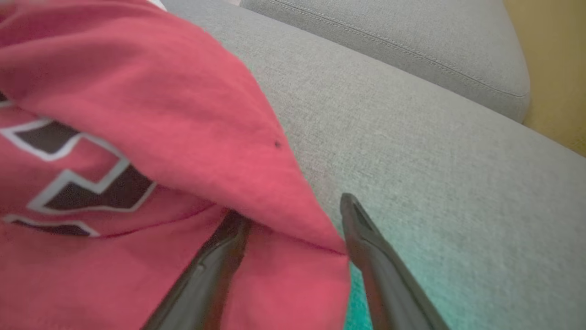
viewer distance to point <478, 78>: 0.33 m
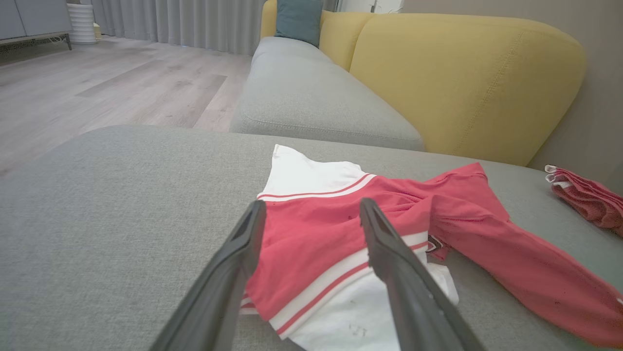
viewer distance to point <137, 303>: 0.17 m
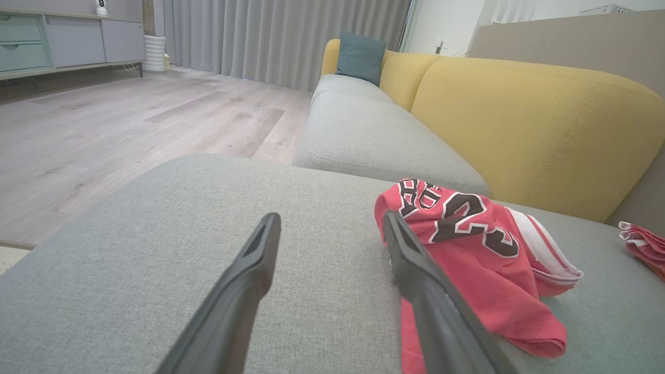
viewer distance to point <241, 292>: 0.07 m
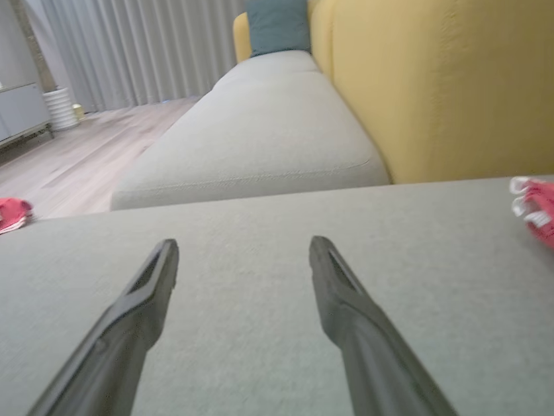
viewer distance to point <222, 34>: 3.36 m
